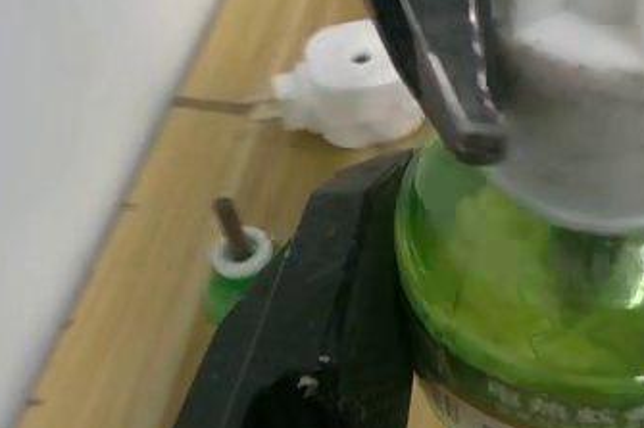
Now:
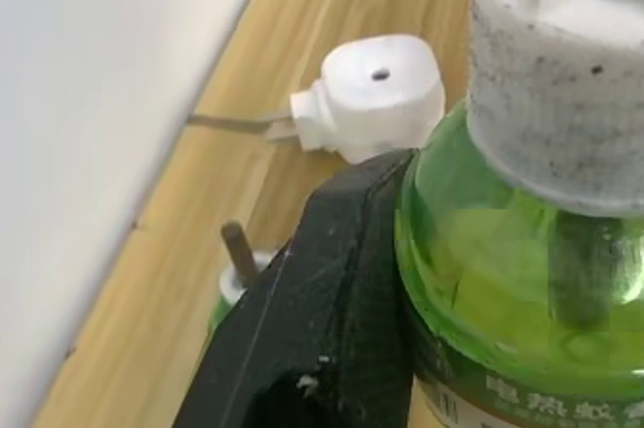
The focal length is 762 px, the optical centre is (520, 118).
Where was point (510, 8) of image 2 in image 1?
moved
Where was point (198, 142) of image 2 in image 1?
[185, 124]
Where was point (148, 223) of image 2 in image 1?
[139, 202]
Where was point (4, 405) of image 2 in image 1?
[6, 374]
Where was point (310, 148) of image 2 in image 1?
[294, 129]
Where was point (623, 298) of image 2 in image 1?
moved
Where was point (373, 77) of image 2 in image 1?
[355, 60]
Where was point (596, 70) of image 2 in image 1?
moved
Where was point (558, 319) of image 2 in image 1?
moved
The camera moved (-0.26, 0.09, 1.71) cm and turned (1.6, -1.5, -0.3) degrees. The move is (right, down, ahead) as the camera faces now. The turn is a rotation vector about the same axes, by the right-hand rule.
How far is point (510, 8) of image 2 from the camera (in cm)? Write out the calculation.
In image 1: it moved, so can't triangulate
Depth ≈ 6.0 cm
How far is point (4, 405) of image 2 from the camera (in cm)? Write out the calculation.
In image 1: (6, 374)
Lens distortion: too large to triangulate
Depth ≈ 27.4 cm
